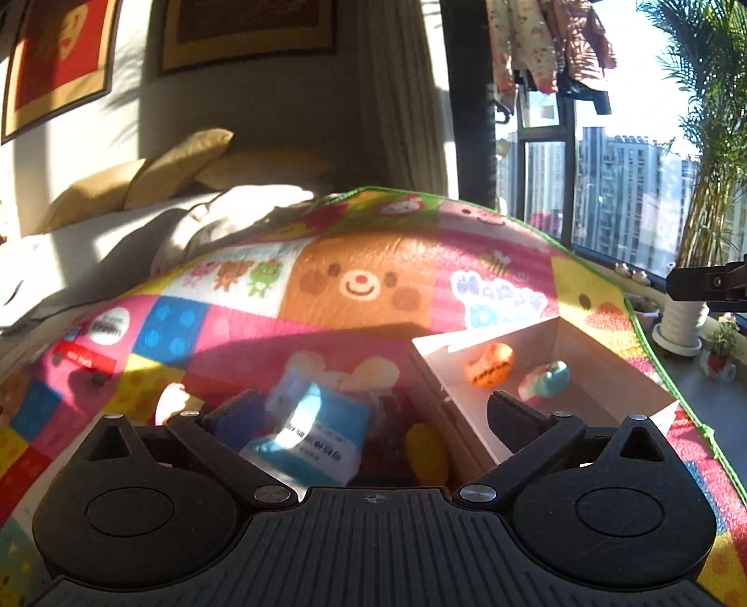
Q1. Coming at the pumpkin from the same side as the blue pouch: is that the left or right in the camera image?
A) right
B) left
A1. B)

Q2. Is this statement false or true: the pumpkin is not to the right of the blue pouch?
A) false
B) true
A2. A)

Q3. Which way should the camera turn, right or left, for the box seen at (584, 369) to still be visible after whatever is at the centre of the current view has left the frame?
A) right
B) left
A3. A)

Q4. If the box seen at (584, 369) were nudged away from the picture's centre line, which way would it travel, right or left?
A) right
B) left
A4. A)

